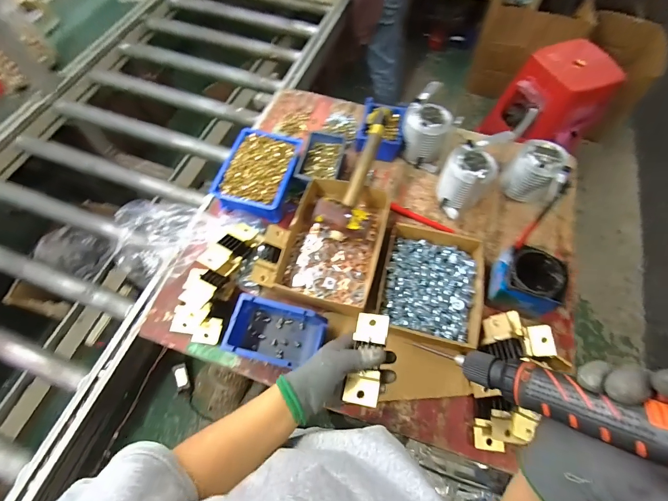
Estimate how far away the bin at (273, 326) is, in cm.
56.5
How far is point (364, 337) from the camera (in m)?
0.44
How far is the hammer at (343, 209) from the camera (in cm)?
65.3
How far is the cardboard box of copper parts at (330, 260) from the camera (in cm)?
65.1
